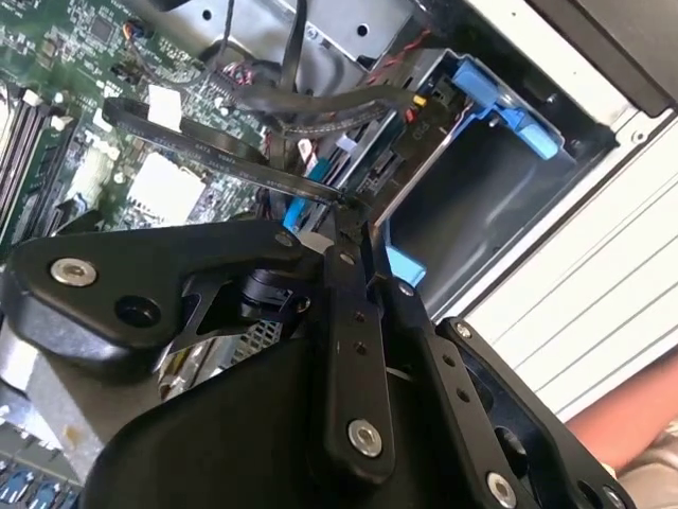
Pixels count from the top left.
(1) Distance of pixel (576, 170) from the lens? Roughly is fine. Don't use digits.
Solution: Sixteen centimetres.
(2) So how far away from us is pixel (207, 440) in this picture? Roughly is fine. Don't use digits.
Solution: Six centimetres.
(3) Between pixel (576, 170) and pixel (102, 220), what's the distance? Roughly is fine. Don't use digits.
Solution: Thirty-two centimetres.
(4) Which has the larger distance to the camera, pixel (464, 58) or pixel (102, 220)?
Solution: Pixel (102, 220).
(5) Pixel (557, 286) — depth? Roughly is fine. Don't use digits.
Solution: Thirty-six centimetres.
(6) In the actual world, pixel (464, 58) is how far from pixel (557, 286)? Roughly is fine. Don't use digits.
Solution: Twenty-eight centimetres.
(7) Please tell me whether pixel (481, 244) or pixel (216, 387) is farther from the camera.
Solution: Pixel (481, 244).
